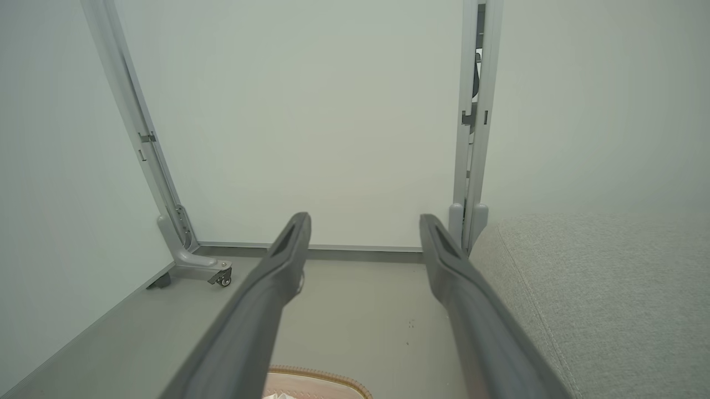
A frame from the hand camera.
What's the additional depth of point (x=402, y=246) compared with point (x=579, y=323)?
Answer:
Roughly 61.2 centimetres
What's the additional depth of point (x=252, y=66) compared with point (x=531, y=236)?
Answer:
Roughly 32.0 centimetres
What's the additional depth of point (x=400, y=287) compared with point (x=543, y=298)?
Answer:
Roughly 49.6 centimetres
